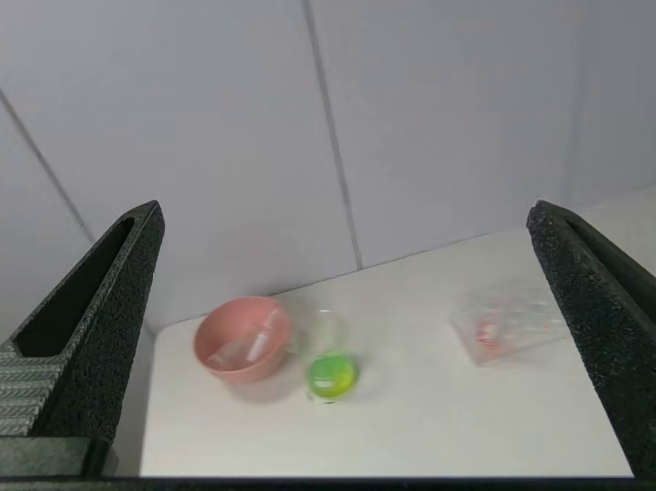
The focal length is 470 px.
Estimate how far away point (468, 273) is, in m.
0.795
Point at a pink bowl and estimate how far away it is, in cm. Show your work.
Pixel: (232, 321)
Endpoints: (194, 339), (287, 339)
Span in pixels = 287 − 194 = 93 px
True span ≈ 14.4 cm
Distance = focal length × true span ÷ span in pixels = 470 × 14.4 ÷ 93 = 72.8 cm
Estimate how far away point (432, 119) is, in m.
0.700
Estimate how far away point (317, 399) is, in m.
0.675
